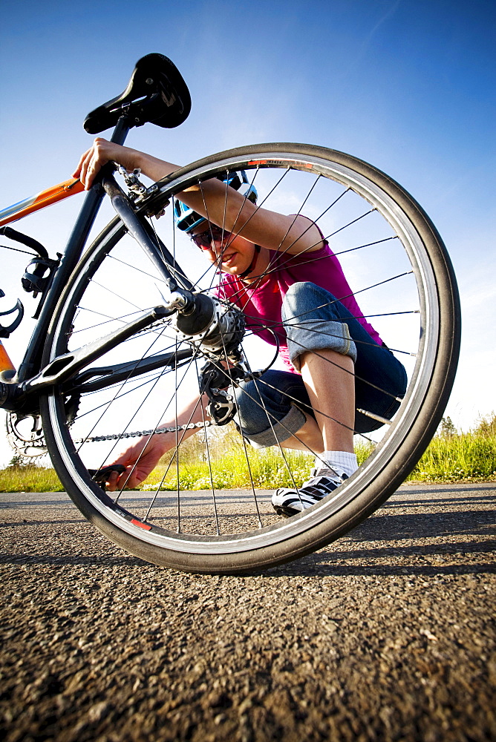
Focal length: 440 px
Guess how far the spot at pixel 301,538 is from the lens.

611 mm

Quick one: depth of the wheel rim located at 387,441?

612 mm

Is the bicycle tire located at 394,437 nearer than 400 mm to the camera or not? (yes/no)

no

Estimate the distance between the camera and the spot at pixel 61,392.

913 mm

